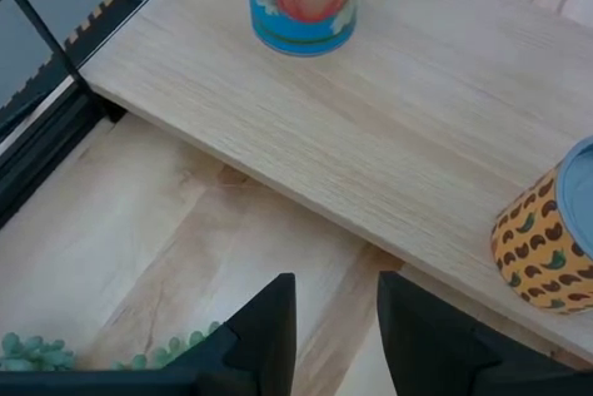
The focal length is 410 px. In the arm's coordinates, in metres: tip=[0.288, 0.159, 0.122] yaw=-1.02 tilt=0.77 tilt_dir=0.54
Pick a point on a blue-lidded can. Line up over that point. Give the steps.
Blue-lidded can: at (302, 19)
Where the gripper would land: (315, 348)
Gap right in the image ≈ -0.007 m
Gap up in the image ≈ 0.166 m
Image right, in the arm's axes = (cos(yaw), sin(yaw)) = (cos(-1.02), sin(-1.02)) = (0.523, -0.852)
Image up, in the arm's axes = (-sin(yaw), cos(yaw)) = (0.852, 0.523)
Move = gap right * image right + gap up * image up = -0.007 * (0.523, -0.852) + 0.166 * (0.852, 0.523) = (0.138, 0.093) m
Goal = tip + move = (0.288, 0.159) + (0.138, 0.093) = (0.426, 0.252) m
Distance to move = sqrt(0.138^2 + 0.093^2) = 0.166 m
Lined up to begin with (within 0.02 m)? 0.166 >= 0.02, so no
